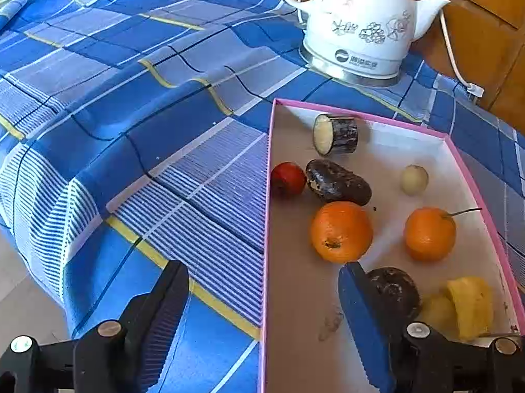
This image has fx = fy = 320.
Which of the small pale fruit at pixel (414, 180) or the small red fruit at pixel (287, 179) could be slid left, as the camera sees it, without getting any closer to the other? -> the small red fruit
Would a right-to-left scan of this photo reach the small red fruit at pixel (287, 179) before the small pale fruit at pixel (414, 180)? -> no
Which way should the camera turn, right or left, for the white ceramic electric kettle to leave the frame before whatever is at the centre of the current view does? -> left
If a photographer sorted just the white ceramic electric kettle and the small red fruit at pixel (287, 179) into near and far layers, would the small red fruit at pixel (287, 179) go in the background or the foreground? -> the foreground
Would panning the wrist camera slightly left bring the white ceramic electric kettle nearer the image centre? -> no
